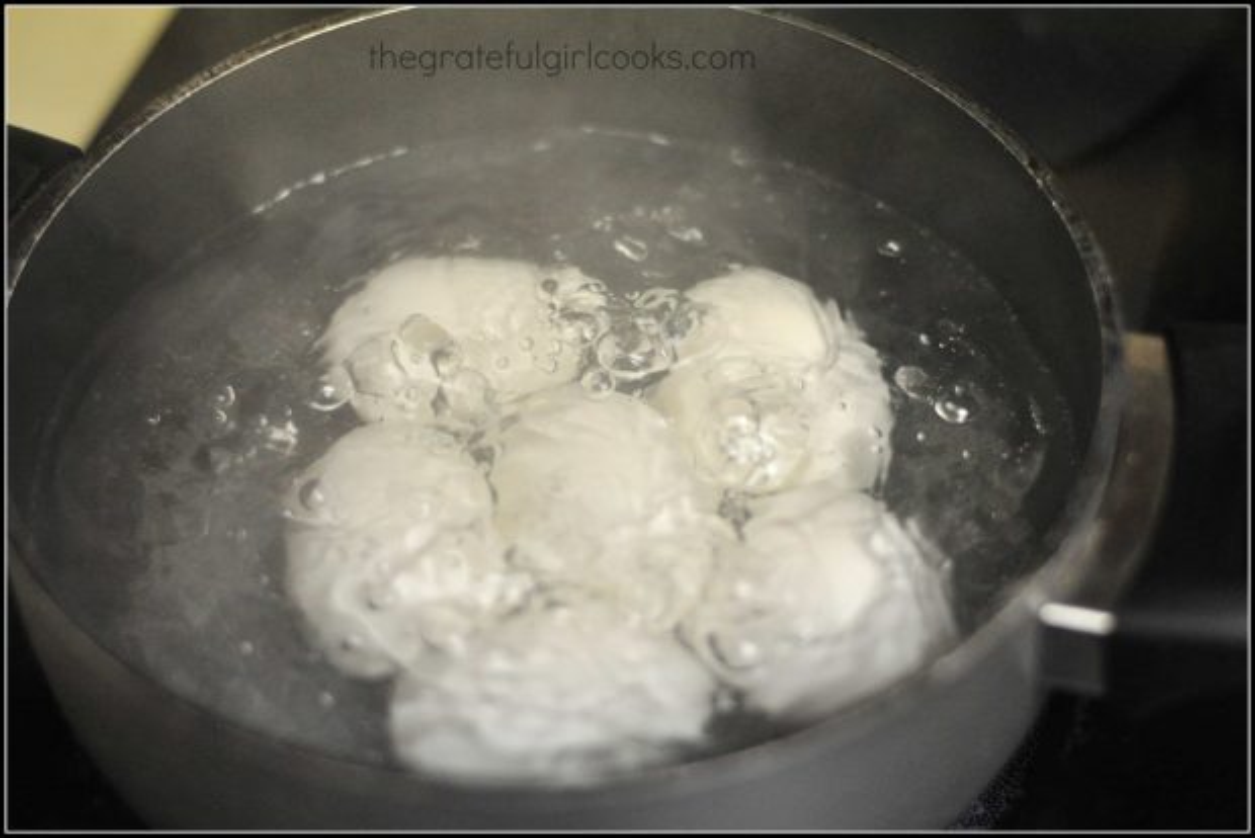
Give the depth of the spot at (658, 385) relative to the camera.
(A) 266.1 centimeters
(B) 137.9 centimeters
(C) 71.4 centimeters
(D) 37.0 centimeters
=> (D)
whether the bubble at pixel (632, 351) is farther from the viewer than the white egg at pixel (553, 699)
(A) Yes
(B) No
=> (A)
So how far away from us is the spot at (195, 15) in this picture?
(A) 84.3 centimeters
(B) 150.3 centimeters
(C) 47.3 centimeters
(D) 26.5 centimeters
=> (C)
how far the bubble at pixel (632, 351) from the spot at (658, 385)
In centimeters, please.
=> 1.0 centimeters.
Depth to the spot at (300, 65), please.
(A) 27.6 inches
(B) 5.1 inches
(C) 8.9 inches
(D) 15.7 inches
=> (D)
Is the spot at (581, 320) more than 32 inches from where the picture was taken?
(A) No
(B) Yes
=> (A)
